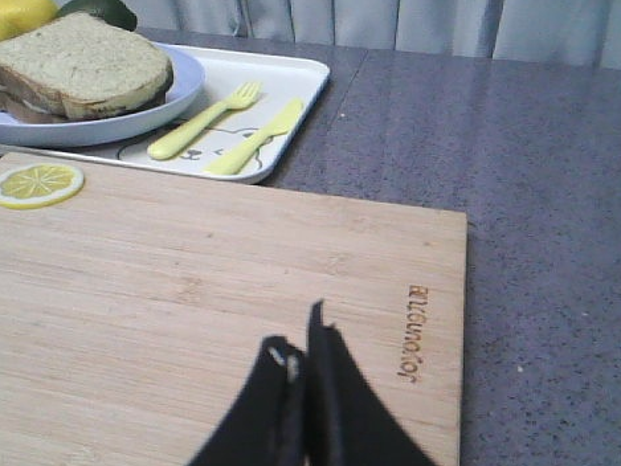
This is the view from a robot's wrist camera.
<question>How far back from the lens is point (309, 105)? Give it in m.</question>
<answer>0.575</answer>
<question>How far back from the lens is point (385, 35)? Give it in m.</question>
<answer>0.744</answer>
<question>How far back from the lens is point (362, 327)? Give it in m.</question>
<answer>0.328</answer>
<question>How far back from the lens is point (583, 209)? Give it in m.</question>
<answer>0.462</answer>
